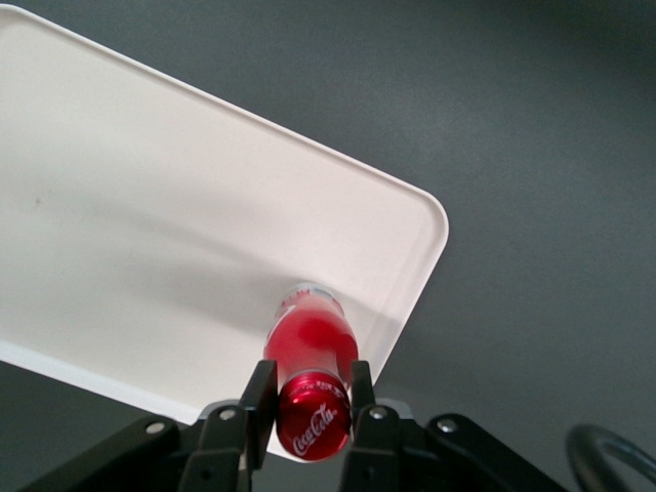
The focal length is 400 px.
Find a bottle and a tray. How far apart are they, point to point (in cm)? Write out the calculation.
Bottle: pixel (311, 340), depth ≈ 17.9 cm
Tray: pixel (165, 212), depth ≈ 29.9 cm
Difference across the image ≈ 13.6 cm
Depth difference = 29.9 − 17.9 = 12.0 cm
Straight-line distance = √(difference across the image² + depth difference²) = √(13.6² + 12.0²) = 18.1 cm
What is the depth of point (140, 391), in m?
0.329
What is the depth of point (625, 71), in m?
0.301
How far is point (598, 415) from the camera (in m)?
0.366
